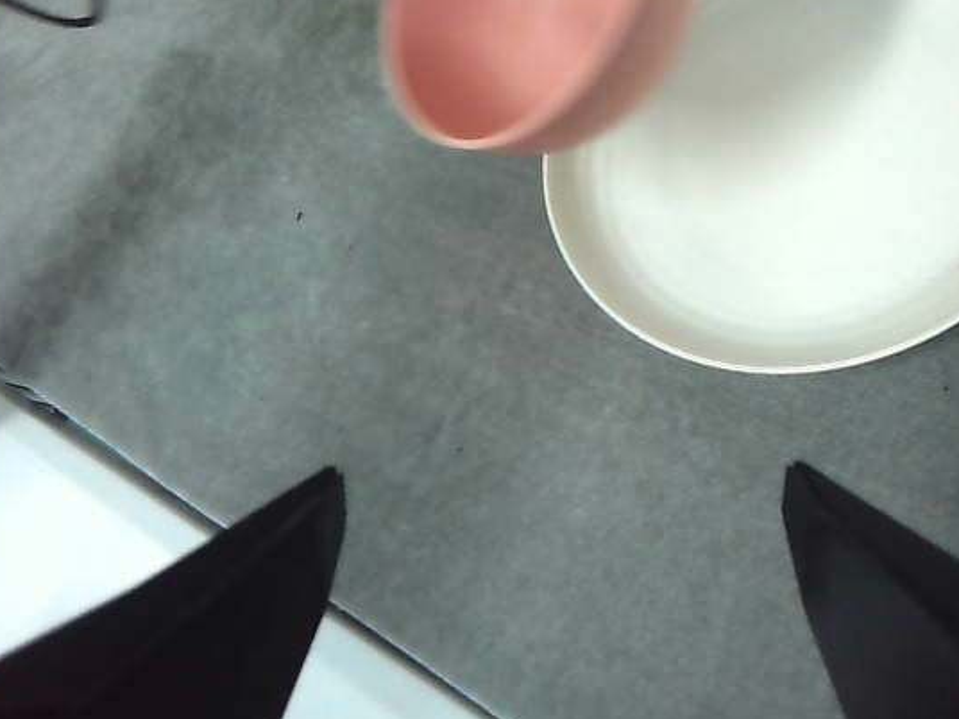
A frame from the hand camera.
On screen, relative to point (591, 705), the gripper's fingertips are higher.
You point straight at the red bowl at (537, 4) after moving 0.01 metres left and 0.06 metres up.
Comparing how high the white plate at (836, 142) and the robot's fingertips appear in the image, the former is higher.
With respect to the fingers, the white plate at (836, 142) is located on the right.
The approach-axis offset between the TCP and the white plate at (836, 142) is 0.22 metres.
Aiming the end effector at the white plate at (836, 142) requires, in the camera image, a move up.
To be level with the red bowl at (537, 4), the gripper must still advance 0.23 metres.
